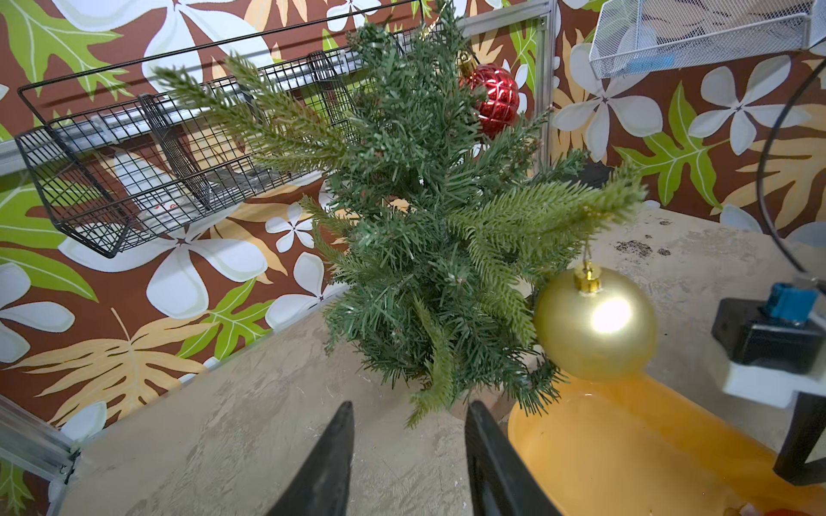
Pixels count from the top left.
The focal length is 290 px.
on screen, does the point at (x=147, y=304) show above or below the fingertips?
Above.
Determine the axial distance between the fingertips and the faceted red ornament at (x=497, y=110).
17.4cm.
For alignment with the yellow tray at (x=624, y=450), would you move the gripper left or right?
Right.
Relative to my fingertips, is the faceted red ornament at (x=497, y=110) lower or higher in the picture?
Higher.
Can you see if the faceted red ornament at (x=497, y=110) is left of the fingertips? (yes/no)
No.
